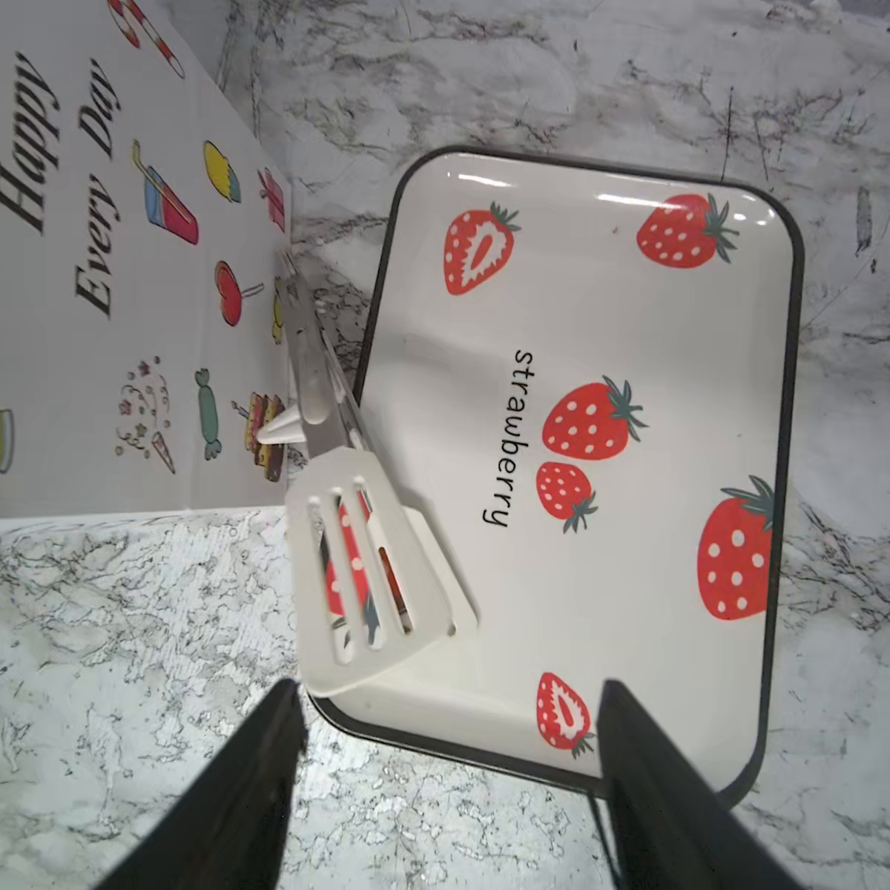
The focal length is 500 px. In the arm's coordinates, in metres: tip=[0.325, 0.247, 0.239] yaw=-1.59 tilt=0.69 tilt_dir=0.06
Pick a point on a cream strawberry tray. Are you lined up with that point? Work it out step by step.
Cream strawberry tray: pixel (575, 378)
Where the gripper would land if lowered straight down: (472, 599)
Error right in the picture ≈ 0.070 m
Error up in the picture ≈ 0.129 m
Picture right, in the arm's axes = (cos(yaw), sin(yaw)) = (cos(-1.59), sin(-1.59)) = (-0.019, -1.000)
Picture up, in the arm's axes = (-sin(yaw), cos(yaw)) = (1.000, -0.019)
Move = error right × picture right + error up × picture up = 0.070 × (-0.019, -1.000) + 0.129 × (1.000, -0.019) = (0.128, -0.072) m
New position = tip + move = (0.325, 0.247) + (0.128, -0.072) = (0.453, 0.175) m
Length of the move = √(0.128² + (-0.072)²) = 0.147 m
Lined up (within 0.02 m)? 0.147 ≥ 0.02, so no
